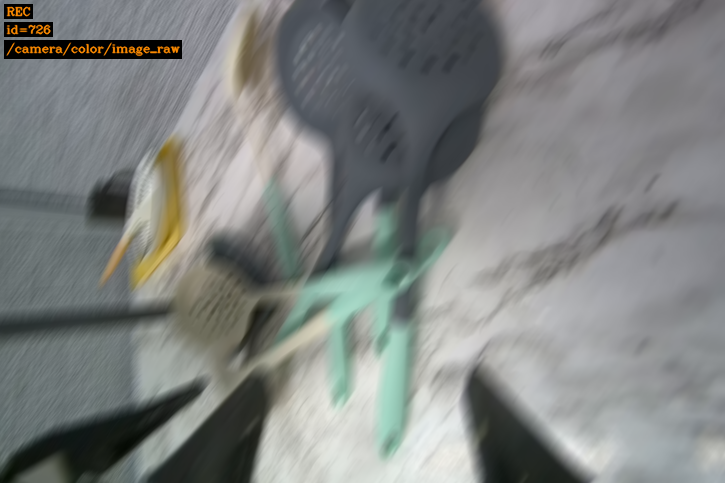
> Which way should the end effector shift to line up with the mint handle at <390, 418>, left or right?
right
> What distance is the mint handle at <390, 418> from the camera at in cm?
around 19.9cm
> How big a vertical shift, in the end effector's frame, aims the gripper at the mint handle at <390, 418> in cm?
down: 11.5cm
